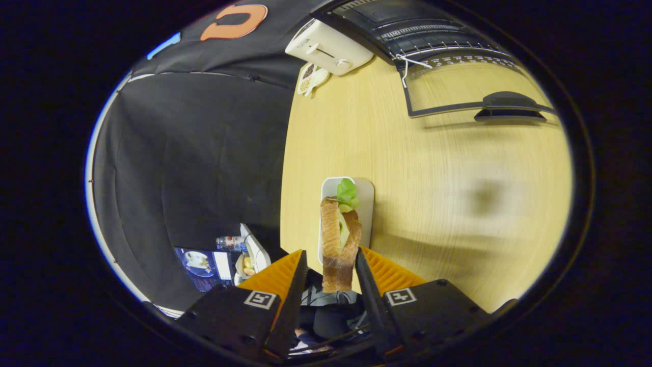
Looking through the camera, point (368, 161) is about 238 mm away.
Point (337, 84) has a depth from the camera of 322 mm.
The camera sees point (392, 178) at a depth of 204 mm.
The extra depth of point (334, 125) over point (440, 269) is 174 mm.
